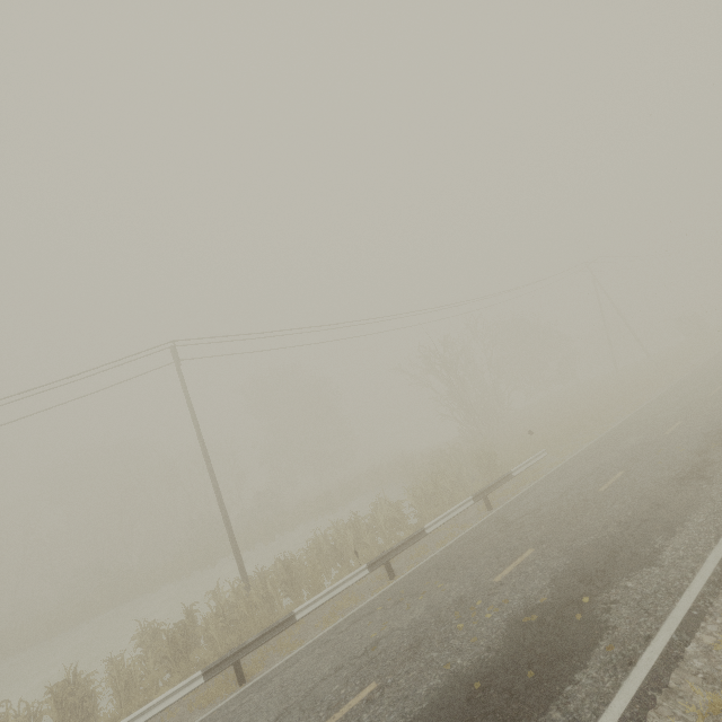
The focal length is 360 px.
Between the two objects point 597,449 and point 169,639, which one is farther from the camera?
point 597,449

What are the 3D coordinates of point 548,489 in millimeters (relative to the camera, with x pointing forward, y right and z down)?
(13422, 6984, 4761)

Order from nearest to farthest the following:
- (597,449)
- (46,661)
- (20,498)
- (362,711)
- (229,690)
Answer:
1. (362,711)
2. (229,690)
3. (597,449)
4. (46,661)
5. (20,498)

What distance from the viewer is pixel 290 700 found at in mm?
7543

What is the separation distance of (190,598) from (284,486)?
1034 inches

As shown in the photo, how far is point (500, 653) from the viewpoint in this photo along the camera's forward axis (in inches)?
252

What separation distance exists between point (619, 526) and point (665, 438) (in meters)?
6.85

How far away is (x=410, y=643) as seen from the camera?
7.70 m

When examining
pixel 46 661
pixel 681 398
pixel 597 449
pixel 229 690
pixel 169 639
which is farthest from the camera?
pixel 46 661

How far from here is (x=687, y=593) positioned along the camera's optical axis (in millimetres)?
6125

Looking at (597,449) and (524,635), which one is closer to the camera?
(524,635)

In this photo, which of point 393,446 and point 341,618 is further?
point 393,446

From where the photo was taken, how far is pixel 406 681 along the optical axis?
6.64 m

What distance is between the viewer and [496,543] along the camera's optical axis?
1071 cm

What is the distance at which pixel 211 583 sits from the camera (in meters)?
23.9

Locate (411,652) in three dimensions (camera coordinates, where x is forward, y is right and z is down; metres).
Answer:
(7.39, 1.03, 5.97)

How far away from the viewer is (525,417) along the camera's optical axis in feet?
108

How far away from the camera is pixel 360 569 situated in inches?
447

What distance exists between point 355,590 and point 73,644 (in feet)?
76.9

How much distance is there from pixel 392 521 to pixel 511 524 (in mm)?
5942
